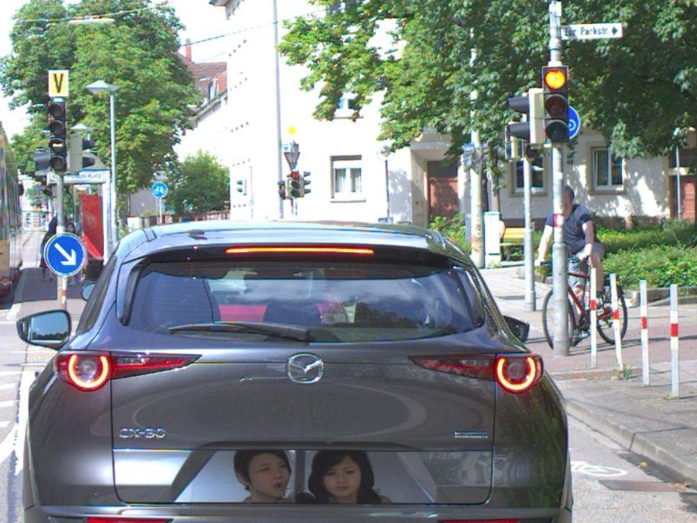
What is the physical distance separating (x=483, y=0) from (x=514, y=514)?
40.1 meters

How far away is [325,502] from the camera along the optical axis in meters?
8.19

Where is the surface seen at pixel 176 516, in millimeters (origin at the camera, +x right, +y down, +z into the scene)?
(-529, 777, 8125)

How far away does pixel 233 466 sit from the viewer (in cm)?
818

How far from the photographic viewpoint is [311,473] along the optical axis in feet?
27.1

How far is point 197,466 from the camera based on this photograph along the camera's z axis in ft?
26.6

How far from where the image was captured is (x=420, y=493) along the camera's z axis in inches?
322

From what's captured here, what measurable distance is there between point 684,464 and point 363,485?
30.1 ft

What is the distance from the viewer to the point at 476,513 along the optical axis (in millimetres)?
8155

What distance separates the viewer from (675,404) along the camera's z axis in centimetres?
2053

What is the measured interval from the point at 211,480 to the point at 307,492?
13.6 inches

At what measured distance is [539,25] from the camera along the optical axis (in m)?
50.5

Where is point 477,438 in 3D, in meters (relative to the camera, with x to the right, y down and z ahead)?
(0.40, 0.55, 8.22)

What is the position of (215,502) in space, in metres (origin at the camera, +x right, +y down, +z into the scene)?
(-0.41, 0.73, 8.13)

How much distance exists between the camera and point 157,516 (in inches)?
320

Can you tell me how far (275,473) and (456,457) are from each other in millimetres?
568

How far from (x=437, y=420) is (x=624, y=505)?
6923 mm
